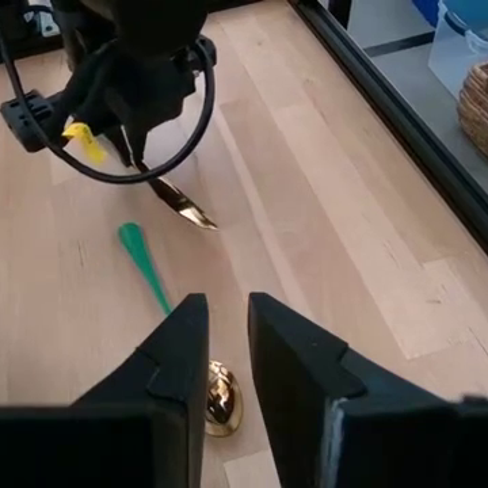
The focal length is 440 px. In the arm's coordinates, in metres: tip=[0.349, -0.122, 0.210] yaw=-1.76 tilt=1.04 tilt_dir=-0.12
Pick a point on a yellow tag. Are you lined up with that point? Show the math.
Yellow tag: at (76, 130)
Where the gripper would land if it went straight down: (241, 485)
Error right in the picture ~ -0.101 m
Error up in the picture ~ 0.210 m
Picture right, in the arm's axes = (cos(yaw), sin(yaw)) = (cos(-1.76), sin(-1.76)) = (-0.188, -0.982)
Picture up, in the arm's axes = (-sin(yaw), cos(yaw)) = (0.982, -0.188)
Move = error right * picture right + error up * picture up = -0.101 * (-0.188, -0.982) + 0.210 * (0.982, -0.188) = (0.225, 0.060) m
Goal = tip + move = (0.349, -0.122) + (0.225, 0.060) = (0.574, -0.062) m
Length of the move = sqrt(0.225**2 + 0.060**2) = 0.233 m
Lined up (within 0.02 m)? 0.233 >= 0.02, so no
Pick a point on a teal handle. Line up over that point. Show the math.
Teal handle: at (130, 236)
Where the gripper would land if it went straight down: (241, 485)
Error right in the picture ~ -0.082 m
Error up in the picture ~ 0.194 m
Picture right, in the arm's axes = (cos(yaw), sin(yaw)) = (cos(-1.76), sin(-1.76)) = (-0.188, -0.982)
Picture up, in the arm's axes = (-sin(yaw), cos(yaw)) = (0.982, -0.188)
Move = error right * picture right + error up * picture up = -0.082 * (-0.188, -0.982) + 0.194 * (0.982, -0.188) = (0.206, 0.044) m
Goal = tip + move = (0.349, -0.122) + (0.206, 0.044) = (0.555, -0.078) m
Length of the move = sqrt(0.206**2 + 0.044**2) = 0.211 m
Already lined up (within 0.02 m)? 0.211 >= 0.02, so no
